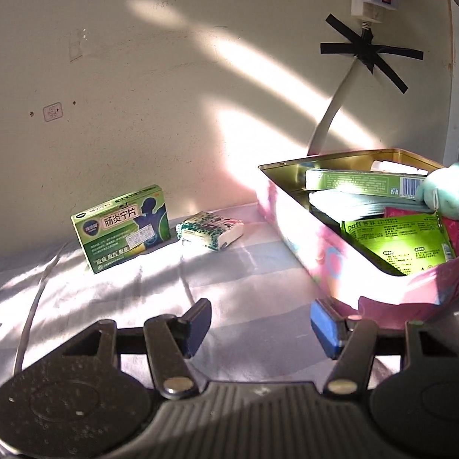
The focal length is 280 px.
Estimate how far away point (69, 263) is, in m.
0.334
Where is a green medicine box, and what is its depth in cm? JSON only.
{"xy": [123, 227], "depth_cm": 31.6}
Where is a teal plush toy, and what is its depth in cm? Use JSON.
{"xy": [449, 188], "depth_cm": 23.6}
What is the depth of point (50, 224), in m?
0.373
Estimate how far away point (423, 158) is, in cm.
42.6
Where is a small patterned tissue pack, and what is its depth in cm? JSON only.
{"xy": [211, 231], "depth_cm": 33.5}
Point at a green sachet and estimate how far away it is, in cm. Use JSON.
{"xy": [397, 239], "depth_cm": 24.5}
